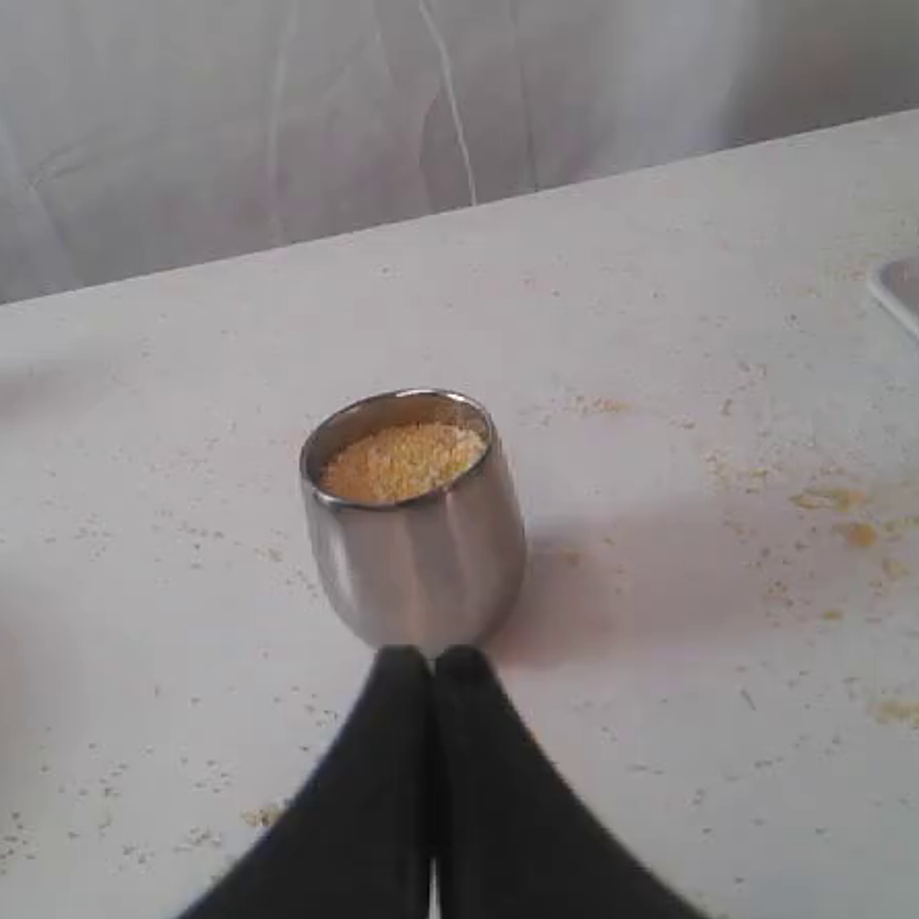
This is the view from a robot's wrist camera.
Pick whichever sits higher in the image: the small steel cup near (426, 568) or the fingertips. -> In the image, the small steel cup near (426, 568) appears higher than the fingertips.
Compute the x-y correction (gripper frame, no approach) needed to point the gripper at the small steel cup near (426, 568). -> The gripper should go 0.1 centimetres right and 7.4 centimetres down.
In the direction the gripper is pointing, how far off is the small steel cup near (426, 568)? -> Close to 18.3 centimetres.
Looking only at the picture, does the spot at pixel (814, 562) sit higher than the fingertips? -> Yes.
